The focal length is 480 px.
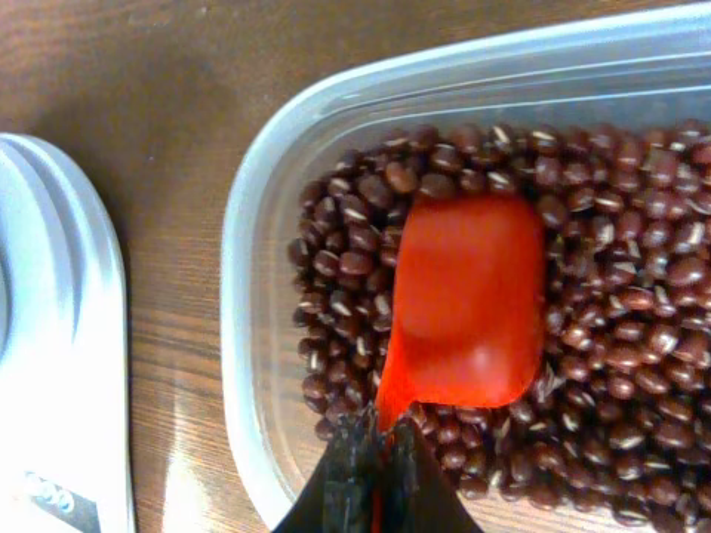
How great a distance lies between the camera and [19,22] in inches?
11.02

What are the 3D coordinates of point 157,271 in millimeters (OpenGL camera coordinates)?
(-95, -3, -239)

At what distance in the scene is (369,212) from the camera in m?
0.121

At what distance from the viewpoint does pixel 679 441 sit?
0.102 m

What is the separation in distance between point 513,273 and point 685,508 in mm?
65

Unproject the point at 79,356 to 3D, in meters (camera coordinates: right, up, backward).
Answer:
(-0.128, -0.042, -0.232)

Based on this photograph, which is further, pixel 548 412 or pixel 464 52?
pixel 548 412

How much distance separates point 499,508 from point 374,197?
119 mm

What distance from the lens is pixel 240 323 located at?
0.117m

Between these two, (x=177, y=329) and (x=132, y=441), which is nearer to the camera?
(x=177, y=329)

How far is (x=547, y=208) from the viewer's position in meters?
0.108

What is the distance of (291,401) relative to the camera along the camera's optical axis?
0.126 metres

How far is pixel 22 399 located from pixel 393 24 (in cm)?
24.3

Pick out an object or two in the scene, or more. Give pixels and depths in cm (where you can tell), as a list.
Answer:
- scale (51, 296): 22.0 cm
- beans (688, 296): 9.8 cm
- clear tub (251, 222)
- orange-red scoop (465, 302): 10.2 cm

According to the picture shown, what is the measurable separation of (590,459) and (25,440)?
0.923 feet

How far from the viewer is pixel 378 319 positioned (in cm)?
12.2

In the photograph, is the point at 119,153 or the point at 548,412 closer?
the point at 548,412

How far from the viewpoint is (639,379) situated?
0.345 ft
